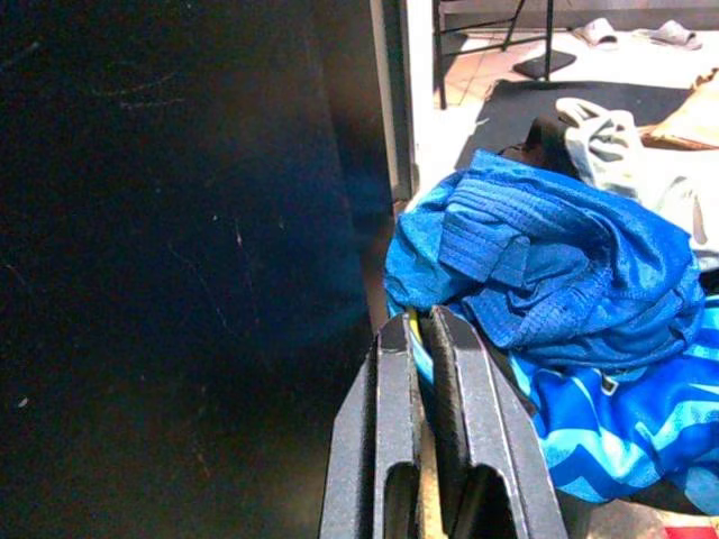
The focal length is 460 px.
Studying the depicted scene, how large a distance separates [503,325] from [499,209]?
3.62 inches

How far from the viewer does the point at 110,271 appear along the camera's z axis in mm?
139

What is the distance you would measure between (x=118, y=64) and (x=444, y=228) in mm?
288

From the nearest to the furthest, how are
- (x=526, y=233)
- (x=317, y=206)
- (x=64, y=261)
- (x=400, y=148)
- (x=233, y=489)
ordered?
(x=64, y=261) → (x=233, y=489) → (x=317, y=206) → (x=526, y=233) → (x=400, y=148)

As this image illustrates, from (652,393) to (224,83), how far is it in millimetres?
325

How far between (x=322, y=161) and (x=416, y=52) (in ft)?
3.433

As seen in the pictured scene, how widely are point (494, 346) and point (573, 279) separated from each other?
0.079m

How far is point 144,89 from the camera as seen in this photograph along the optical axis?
14.5 cm

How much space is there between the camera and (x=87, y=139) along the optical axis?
127 mm

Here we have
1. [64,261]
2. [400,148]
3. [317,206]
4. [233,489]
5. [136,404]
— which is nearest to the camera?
[64,261]

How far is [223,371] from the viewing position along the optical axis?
20.4 cm

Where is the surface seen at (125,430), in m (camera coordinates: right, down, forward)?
(-0.080, 0.052, 0.154)

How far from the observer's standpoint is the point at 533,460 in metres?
0.070

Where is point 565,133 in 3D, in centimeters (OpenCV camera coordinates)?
(17.7, -12.6, 40.4)

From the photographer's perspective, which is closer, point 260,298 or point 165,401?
point 165,401

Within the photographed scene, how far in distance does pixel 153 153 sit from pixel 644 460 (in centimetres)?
33.6

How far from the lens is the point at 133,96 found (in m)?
0.141

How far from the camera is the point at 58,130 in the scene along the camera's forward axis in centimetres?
11.9

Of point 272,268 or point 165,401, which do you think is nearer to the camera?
point 165,401

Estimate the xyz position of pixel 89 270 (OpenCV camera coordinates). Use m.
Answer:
(-0.079, -0.002, 0.132)

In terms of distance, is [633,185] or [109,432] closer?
[109,432]

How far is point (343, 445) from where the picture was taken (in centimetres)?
7.3

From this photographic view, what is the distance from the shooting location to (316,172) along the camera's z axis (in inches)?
10.99
